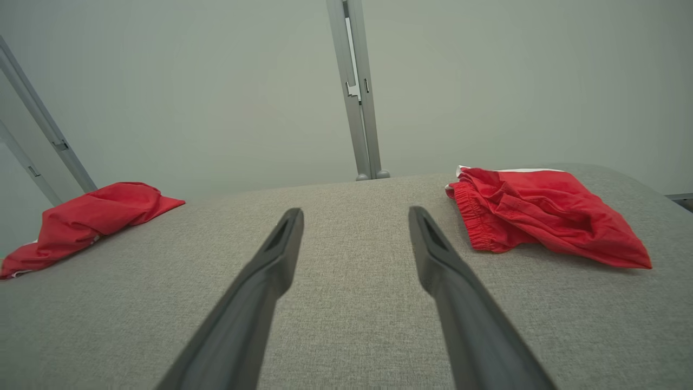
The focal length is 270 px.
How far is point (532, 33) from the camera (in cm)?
53.5
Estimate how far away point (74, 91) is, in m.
0.676
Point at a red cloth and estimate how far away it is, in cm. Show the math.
Position in the image: (123, 205)
Endpoints: (73, 199), (93, 242)
Apparent span = √((93 − 73)² + (242 − 199)²) = 47 px
Physical span ≈ 7.2 cm
Depth = focal length × physical span / apparent span = 270 × 7.2 / 47 = 41.4 cm
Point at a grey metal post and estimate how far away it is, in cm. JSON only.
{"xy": [58, 145], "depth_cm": 74.4}
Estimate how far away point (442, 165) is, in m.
0.717
